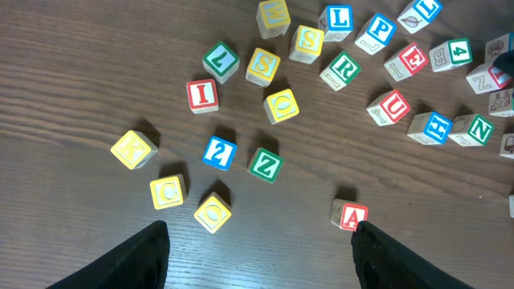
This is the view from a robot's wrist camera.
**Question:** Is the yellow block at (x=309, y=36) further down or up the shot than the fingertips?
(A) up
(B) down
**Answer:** (A) up

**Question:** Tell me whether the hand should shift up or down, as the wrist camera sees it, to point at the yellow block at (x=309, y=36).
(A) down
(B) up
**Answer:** (B) up

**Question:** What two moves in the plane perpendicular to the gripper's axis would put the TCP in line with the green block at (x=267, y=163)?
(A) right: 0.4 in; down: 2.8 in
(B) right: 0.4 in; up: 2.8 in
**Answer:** (A) right: 0.4 in; down: 2.8 in

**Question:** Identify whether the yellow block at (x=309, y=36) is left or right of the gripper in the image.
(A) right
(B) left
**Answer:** (A) right

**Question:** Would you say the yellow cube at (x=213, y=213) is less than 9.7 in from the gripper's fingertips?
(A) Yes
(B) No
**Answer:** (A) Yes

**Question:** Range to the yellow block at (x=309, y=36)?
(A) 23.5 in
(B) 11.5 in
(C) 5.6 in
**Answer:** (B) 11.5 in

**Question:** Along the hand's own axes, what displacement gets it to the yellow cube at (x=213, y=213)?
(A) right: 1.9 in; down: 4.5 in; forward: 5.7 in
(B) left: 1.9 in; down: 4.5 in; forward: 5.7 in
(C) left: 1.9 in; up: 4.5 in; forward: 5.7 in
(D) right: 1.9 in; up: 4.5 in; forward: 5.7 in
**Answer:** (B) left: 1.9 in; down: 4.5 in; forward: 5.7 in

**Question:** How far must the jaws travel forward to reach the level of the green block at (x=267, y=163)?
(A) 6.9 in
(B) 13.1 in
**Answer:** (A) 6.9 in

